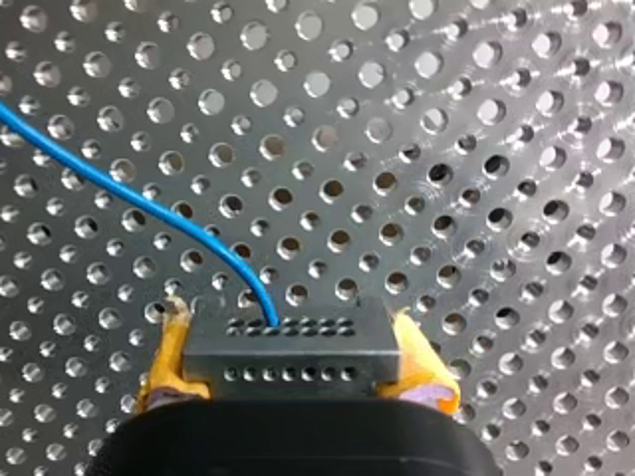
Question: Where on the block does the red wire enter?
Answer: The wire entering the block is blue, not red, and it goes into a hole in the upper row area.

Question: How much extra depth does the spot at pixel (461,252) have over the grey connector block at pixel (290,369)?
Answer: about 116 millimetres

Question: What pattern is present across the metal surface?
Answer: Rows of round holes

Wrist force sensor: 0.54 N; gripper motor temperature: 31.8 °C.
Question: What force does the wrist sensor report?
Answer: 0.54 N

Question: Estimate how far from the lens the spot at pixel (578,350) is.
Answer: about 243 millimetres

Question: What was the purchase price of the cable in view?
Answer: The photo does not show what the cable cost.

